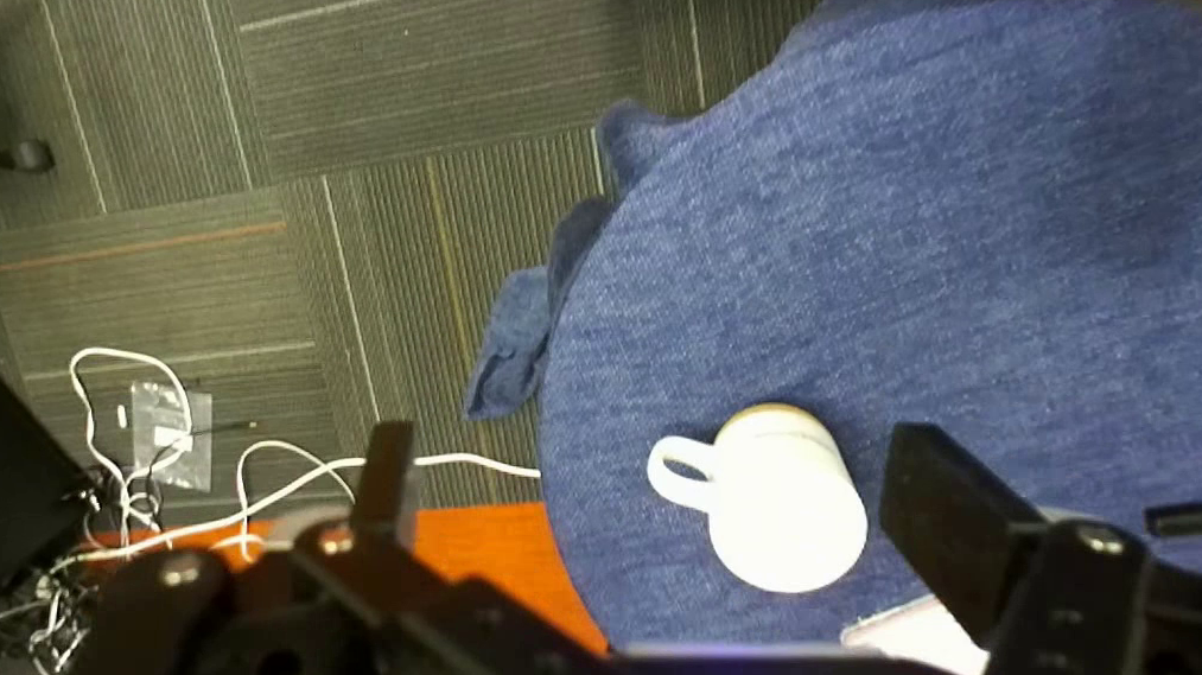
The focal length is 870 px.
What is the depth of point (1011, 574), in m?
0.12
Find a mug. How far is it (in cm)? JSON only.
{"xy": [775, 492], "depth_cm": 51.4}
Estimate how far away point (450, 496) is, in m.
1.56
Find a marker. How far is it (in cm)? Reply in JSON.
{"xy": [1185, 519], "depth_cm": 56.6}
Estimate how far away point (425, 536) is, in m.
1.59
